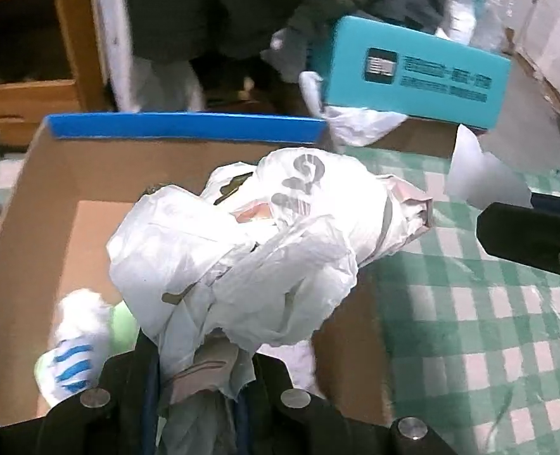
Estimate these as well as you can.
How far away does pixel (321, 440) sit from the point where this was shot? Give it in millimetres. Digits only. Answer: 69
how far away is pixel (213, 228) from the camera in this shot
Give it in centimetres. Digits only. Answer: 10.2
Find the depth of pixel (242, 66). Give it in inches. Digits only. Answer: 34.0
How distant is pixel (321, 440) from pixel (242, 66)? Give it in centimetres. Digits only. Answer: 90.3
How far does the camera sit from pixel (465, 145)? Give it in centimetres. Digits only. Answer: 13.2
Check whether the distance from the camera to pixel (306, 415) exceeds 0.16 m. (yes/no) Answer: No
